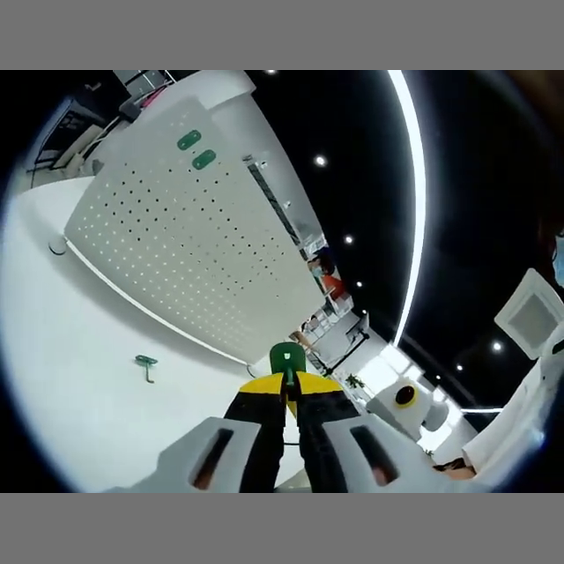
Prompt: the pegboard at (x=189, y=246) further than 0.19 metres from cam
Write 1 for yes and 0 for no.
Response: 1

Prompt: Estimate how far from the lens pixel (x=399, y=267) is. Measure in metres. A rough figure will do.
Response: about 3.0 metres

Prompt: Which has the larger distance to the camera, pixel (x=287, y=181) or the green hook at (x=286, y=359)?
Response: pixel (x=287, y=181)

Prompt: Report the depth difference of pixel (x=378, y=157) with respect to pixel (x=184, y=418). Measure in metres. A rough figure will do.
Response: about 1.5 metres

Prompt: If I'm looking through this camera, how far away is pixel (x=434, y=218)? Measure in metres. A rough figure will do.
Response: about 1.7 metres

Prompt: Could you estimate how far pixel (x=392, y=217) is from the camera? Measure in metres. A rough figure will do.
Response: about 2.4 metres

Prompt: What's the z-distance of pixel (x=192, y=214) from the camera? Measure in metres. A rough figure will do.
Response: about 0.3 metres

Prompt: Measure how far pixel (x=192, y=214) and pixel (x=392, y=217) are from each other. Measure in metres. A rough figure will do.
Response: about 2.9 metres

